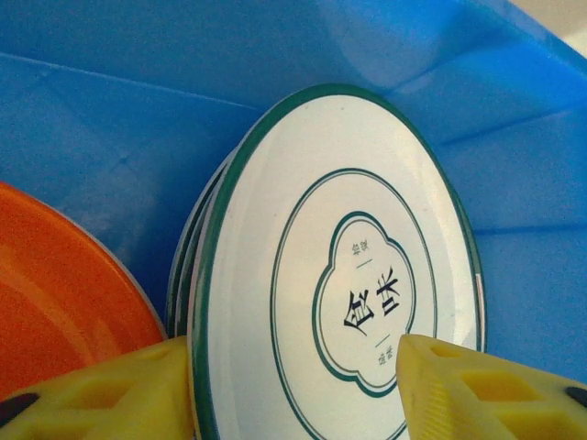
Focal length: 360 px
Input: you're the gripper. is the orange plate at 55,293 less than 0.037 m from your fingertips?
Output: No.
